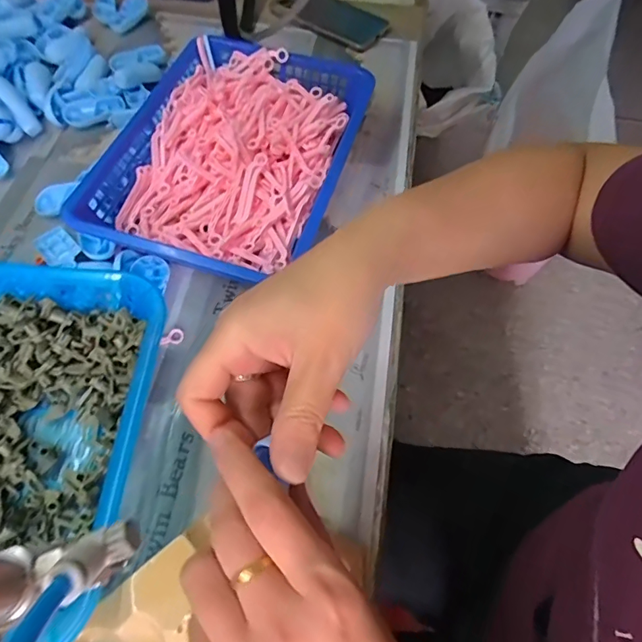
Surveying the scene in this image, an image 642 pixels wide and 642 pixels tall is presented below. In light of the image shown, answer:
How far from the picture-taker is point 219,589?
0.561 feet

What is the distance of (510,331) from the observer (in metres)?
1.225

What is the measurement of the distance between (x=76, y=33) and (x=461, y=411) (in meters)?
1.040

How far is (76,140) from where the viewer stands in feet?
1.634

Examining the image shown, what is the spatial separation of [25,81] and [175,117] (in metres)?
0.215

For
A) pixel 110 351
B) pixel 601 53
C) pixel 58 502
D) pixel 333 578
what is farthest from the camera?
pixel 601 53

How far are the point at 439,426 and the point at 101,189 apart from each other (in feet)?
2.970

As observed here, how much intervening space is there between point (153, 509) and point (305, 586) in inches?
8.19

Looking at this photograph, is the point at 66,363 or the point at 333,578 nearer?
the point at 333,578

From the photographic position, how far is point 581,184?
306mm

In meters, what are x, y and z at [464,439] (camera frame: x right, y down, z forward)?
(0.345, 0.285, 1.060)

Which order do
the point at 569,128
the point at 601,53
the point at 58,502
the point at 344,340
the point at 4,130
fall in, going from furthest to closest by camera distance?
the point at 569,128 > the point at 601,53 > the point at 4,130 > the point at 58,502 > the point at 344,340

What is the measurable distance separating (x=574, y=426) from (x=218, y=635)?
1154 millimetres

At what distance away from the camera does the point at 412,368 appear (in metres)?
1.123

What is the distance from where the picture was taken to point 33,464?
32.8 cm

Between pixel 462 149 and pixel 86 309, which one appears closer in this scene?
pixel 86 309

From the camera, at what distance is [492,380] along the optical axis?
1155mm

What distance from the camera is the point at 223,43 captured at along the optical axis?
49.7 cm

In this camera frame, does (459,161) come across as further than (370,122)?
Yes

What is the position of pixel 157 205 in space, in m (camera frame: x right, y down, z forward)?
(-0.161, -0.114, 0.434)

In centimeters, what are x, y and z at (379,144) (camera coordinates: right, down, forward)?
(6.8, -20.6, 51.4)

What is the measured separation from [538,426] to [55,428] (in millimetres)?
1081

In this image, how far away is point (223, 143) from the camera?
43.8 centimetres
